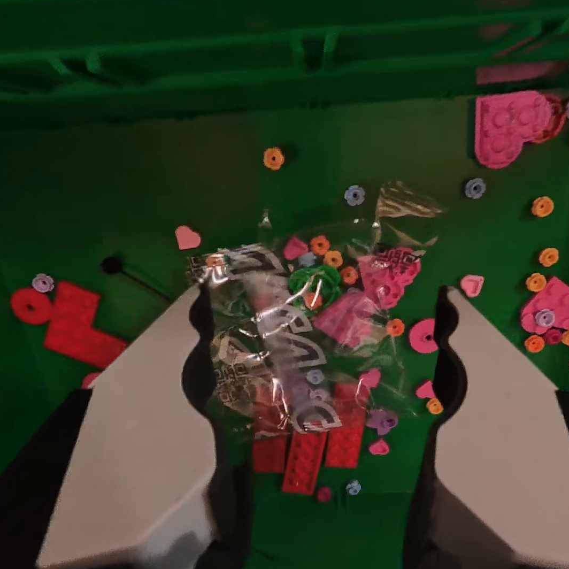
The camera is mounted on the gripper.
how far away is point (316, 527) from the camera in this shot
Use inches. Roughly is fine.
~8 in.
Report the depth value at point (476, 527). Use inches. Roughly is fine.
~2 in.
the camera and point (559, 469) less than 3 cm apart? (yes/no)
No.
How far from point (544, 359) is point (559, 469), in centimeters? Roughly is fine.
~14 cm.
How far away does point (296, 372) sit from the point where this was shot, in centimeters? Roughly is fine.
~19 cm.
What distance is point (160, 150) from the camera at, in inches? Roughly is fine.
~7 in.
